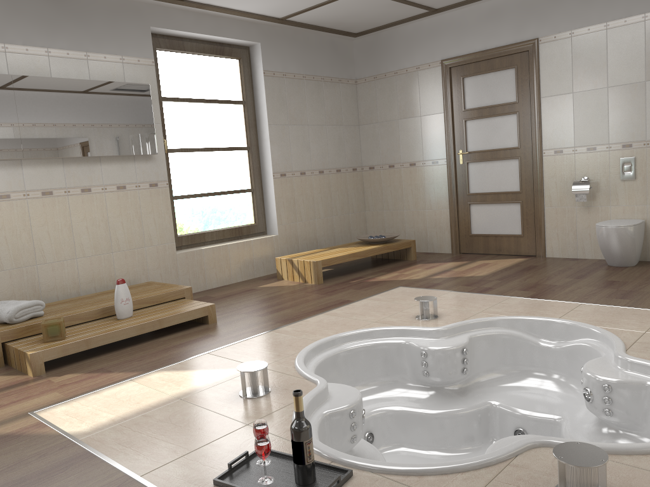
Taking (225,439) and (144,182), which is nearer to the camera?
(225,439)

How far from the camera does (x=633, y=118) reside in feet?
16.2

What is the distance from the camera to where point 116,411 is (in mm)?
2604

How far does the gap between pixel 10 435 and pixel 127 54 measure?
3395 millimetres

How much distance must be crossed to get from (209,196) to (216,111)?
2.85 feet

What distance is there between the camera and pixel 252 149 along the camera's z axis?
19.7 ft

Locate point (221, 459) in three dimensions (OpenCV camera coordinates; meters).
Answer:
(-0.38, 0.79, 2.07)

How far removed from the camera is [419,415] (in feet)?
10.7

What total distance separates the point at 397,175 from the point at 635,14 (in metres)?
2.86

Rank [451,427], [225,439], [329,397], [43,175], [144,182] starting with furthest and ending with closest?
[144,182], [43,175], [451,427], [329,397], [225,439]

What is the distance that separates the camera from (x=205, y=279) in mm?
5396

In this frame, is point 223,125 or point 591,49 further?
point 223,125

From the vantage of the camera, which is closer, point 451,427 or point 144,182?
point 451,427

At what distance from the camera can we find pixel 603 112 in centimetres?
510

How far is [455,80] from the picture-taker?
6.06 metres

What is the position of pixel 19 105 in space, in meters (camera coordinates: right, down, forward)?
(-2.22, -1.00, 4.08)

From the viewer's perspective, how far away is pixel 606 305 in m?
3.69

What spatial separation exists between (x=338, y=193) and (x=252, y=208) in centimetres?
120

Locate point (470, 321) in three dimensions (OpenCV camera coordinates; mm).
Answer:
(910, 488, 3532)

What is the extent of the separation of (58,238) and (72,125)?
879 mm

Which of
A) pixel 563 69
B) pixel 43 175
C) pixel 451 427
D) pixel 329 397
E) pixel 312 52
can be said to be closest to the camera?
pixel 329 397

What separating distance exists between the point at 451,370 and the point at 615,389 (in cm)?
91

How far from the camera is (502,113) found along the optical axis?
18.9ft
